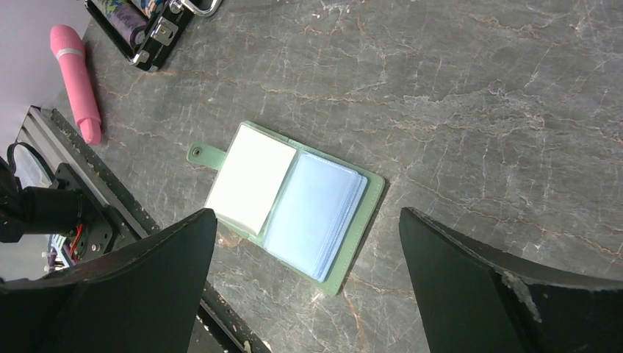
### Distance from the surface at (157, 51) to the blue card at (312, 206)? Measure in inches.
11.8 in

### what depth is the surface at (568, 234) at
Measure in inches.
7.6 in

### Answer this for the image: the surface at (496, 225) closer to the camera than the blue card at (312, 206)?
Yes

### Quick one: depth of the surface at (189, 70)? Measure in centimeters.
39.3 cm

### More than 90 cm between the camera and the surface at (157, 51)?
No

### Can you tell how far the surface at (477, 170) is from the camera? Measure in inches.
8.7 in

